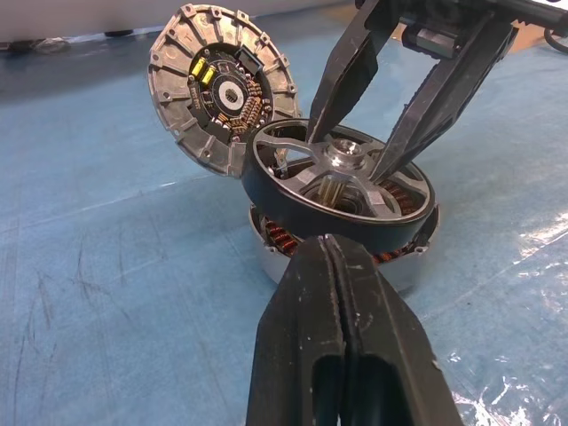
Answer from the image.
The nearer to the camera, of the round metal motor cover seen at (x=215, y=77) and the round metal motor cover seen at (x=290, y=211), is the round metal motor cover seen at (x=290, y=211).
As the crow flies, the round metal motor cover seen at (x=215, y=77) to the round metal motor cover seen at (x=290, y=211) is 4in.
